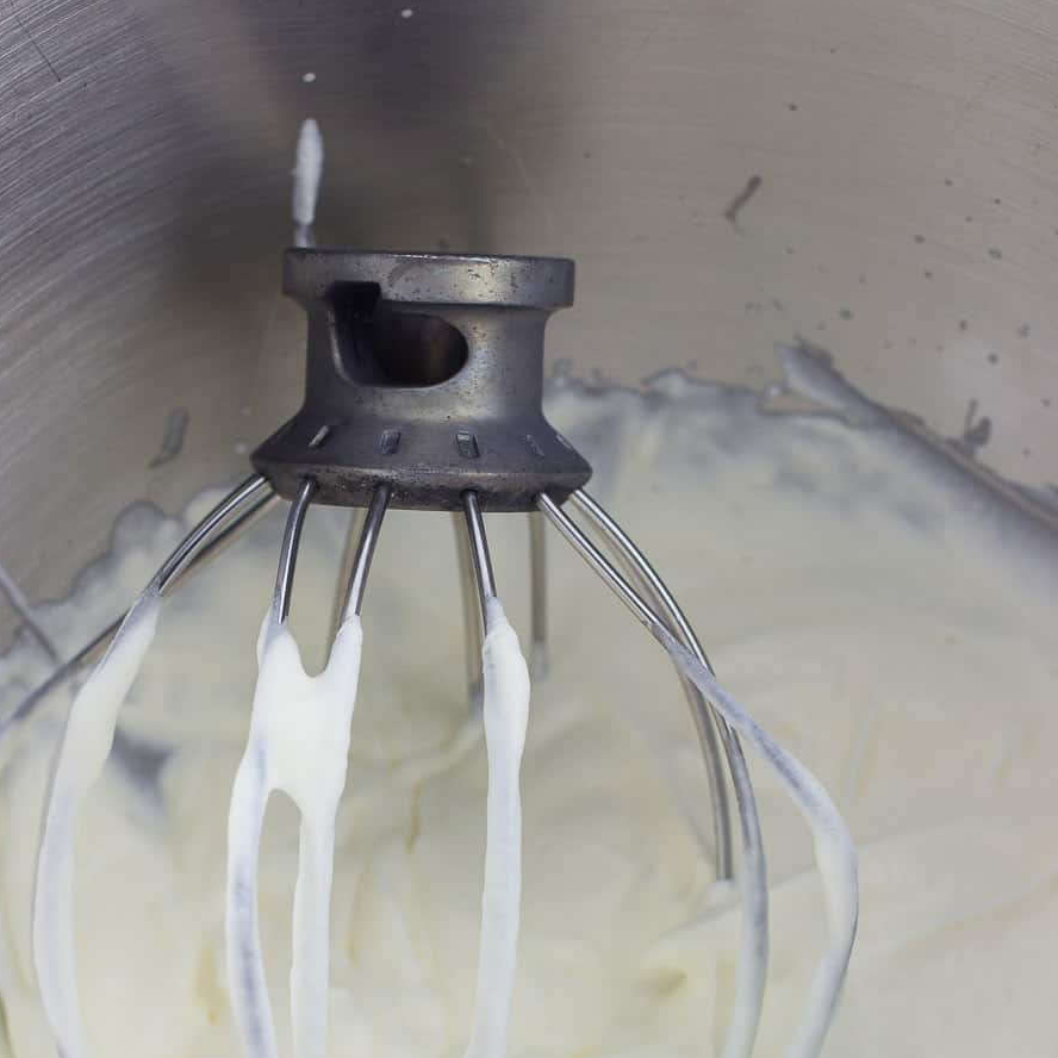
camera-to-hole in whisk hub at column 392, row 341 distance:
32 centimetres
